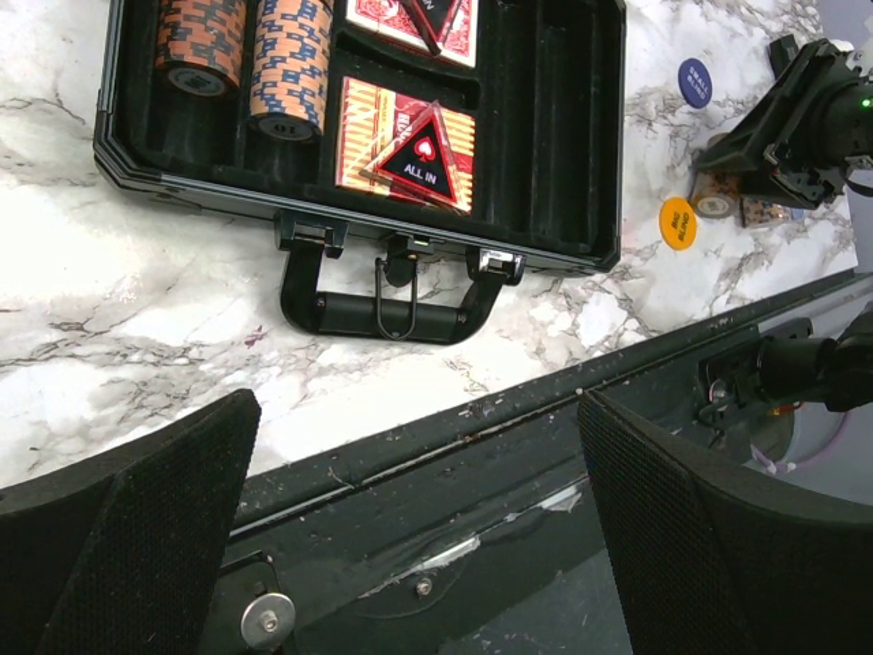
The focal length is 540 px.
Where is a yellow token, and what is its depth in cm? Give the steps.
Position in the image: (677, 214)
Endpoints: (677, 198), (677, 250)
Size in pixels = 250 - 198 = 52 px
Real size ≈ 4.9 cm
Distance from the camera = focal length * real size / size in pixels = 540 * 4.9 / 52 = 50.9 cm
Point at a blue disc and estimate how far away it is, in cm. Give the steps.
Position in the image: (696, 82)
Endpoints: (694, 59), (694, 107)
Size in pixels = 107 - 59 = 48 px
Real size ≈ 4.8 cm
Distance from the camera = focal length * real size / size in pixels = 540 * 4.8 / 48 = 54.0 cm
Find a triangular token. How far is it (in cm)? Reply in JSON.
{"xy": [416, 163], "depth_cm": 32.0}
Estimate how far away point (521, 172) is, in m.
0.378
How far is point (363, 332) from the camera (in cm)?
32.1
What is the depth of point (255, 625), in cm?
29.2
